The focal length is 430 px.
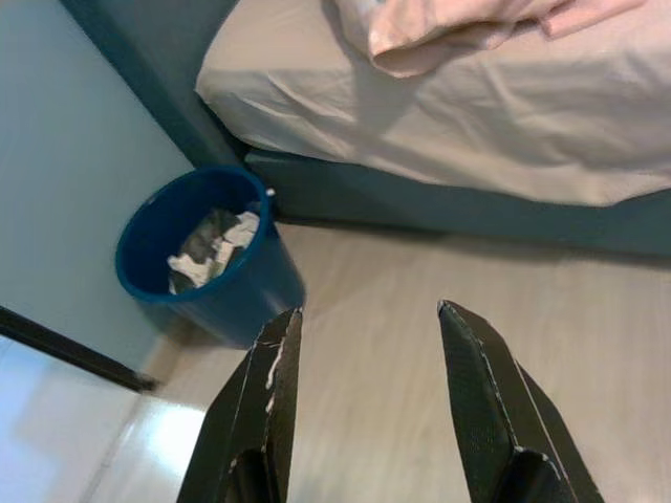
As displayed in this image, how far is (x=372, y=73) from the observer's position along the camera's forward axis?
604 mm

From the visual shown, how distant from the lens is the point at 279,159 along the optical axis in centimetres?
85.8

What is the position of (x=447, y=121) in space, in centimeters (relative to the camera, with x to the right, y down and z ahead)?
(14.8, -18.0, 60.0)

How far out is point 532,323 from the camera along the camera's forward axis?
0.775m

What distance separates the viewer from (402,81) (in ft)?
1.929

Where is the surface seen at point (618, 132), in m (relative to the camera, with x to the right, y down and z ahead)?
(0.338, -0.143, 0.523)

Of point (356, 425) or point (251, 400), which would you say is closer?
point (251, 400)

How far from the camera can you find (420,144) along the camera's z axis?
64.1 centimetres

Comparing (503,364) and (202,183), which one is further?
(202,183)

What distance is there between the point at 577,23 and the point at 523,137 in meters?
0.140

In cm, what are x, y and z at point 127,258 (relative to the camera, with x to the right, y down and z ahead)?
(-38.9, 1.5, 78.3)

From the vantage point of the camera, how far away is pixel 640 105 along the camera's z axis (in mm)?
491

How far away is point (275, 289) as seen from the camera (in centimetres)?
81.3

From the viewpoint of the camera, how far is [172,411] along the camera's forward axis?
2.900 ft

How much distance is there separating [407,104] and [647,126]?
0.291 m

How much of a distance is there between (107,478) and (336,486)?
469mm

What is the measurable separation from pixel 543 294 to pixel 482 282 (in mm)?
111

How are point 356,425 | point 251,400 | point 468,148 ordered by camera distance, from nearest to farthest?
point 251,400 → point 468,148 → point 356,425

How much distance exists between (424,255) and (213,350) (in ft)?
1.660

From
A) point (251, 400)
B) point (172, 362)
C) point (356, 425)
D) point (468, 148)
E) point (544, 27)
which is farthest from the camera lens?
point (172, 362)

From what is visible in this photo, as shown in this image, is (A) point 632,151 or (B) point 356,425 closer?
(A) point 632,151

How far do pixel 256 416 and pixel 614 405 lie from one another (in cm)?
75.5

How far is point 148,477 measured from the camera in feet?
2.667
